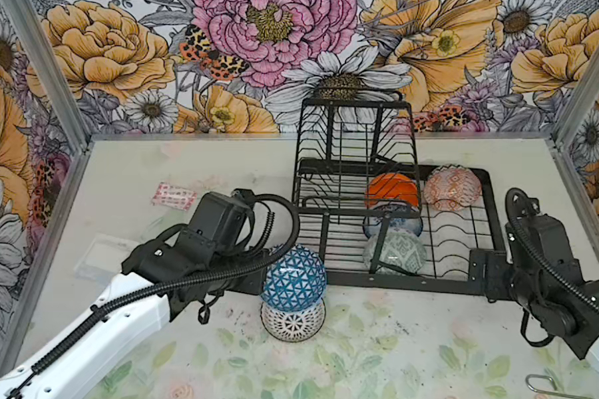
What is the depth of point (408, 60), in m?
1.116
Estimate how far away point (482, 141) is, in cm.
125.6
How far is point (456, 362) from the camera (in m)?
0.888
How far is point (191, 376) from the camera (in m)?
0.873
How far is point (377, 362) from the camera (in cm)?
88.5
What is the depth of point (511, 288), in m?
0.679
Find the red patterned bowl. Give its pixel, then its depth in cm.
(450, 185), 109.8 cm
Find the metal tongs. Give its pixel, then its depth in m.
(528, 377), 0.868 m
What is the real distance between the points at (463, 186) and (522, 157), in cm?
24.0
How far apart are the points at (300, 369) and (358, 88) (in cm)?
63.7
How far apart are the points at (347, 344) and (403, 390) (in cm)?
12.1
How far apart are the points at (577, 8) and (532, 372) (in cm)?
71.6
